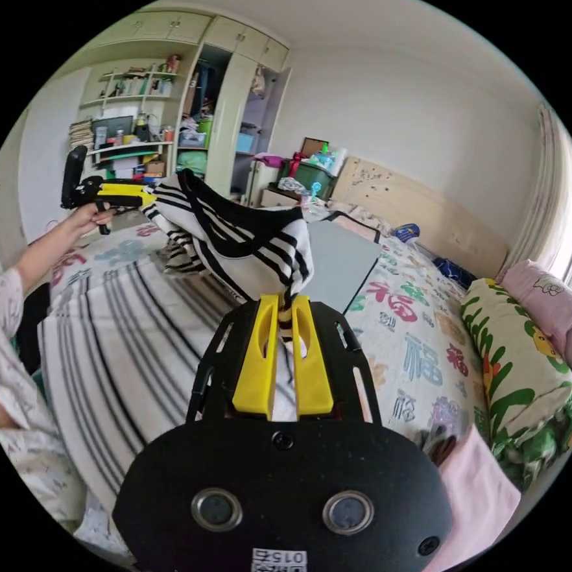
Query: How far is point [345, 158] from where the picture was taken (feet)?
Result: 8.4 feet.
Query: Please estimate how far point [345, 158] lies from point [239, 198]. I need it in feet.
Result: 7.7 feet.
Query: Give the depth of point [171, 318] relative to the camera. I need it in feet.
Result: 1.4 feet.
